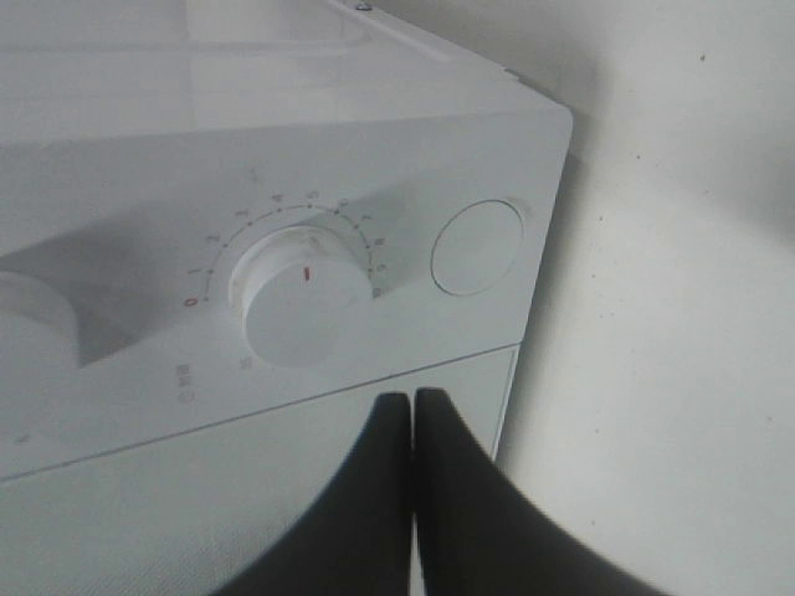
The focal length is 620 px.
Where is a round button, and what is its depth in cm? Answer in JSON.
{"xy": [475, 246], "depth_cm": 20.0}
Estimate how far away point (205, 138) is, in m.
0.147
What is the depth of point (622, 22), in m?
0.195
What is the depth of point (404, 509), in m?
0.080
